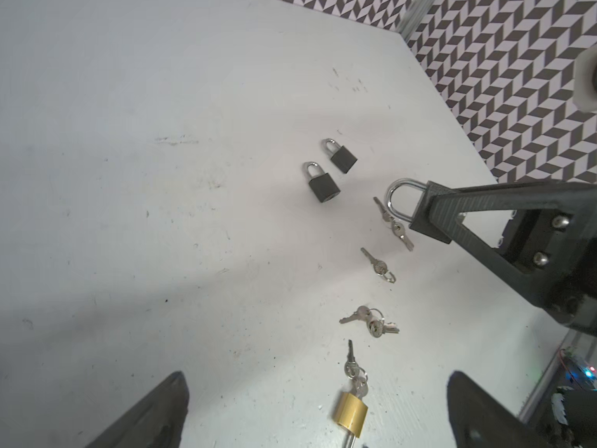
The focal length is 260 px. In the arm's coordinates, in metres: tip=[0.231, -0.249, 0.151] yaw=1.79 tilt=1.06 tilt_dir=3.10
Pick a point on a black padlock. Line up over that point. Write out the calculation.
Black padlock: pixel (323, 184)
Where the gripper would land: (236, 398)
Error right in the picture ≈ 0.074 m
Error up in the picture ≈ 0.213 m
Picture right, in the arm's axes = (cos(yaw), sin(yaw)) = (cos(1.79), sin(1.79)) = (-0.217, 0.976)
Picture up, in the arm's axes = (-sin(yaw), cos(yaw)) = (-0.976, -0.217)
Move = error right · picture right + error up · picture up = 0.074 · (-0.217, 0.976) + 0.213 · (-0.976, -0.217) = (-0.224, 0.026) m
Target = tip + move = (0.231, -0.249) + (-0.224, 0.026) = (0.007, -0.223) m
Length of the move = √((-0.224)² + 0.026²) = 0.226 m
Lined up before moving (within 0.02 m)? 0.226 ≥ 0.02, so no
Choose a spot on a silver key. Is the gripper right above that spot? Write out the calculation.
Silver key: pixel (380, 266)
Where the gripper would land: (236, 398)
Error right in the picture ≈ 0.152 m
Error up in the picture ≈ 0.130 m
Picture right, in the arm's axes = (cos(yaw), sin(yaw)) = (cos(1.79), sin(1.79)) = (-0.217, 0.976)
Picture up, in the arm's axes = (-sin(yaw), cos(yaw)) = (-0.976, -0.217)
Move = error right · picture right + error up · picture up = 0.152 · (-0.217, 0.976) + 0.130 · (-0.976, -0.217) = (-0.160, 0.120) m
Target = tip + move = (0.231, -0.249) + (-0.160, 0.120) = (0.071, -0.129) m
Length of the move = √((-0.160)² + 0.120²) = 0.200 m
Lined up (within 0.02 m)? 0.200 ≥ 0.02, so no
